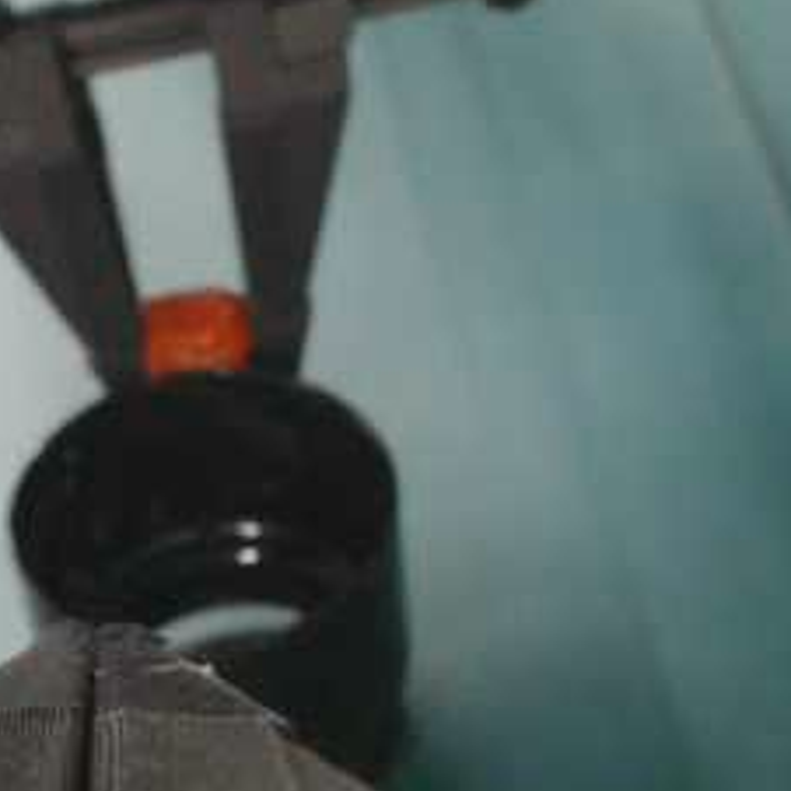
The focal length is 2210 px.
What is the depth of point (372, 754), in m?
0.425
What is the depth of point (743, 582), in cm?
45.3
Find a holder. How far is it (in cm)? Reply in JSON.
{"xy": [204, 544], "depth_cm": 44.6}
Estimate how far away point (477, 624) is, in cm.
45.7
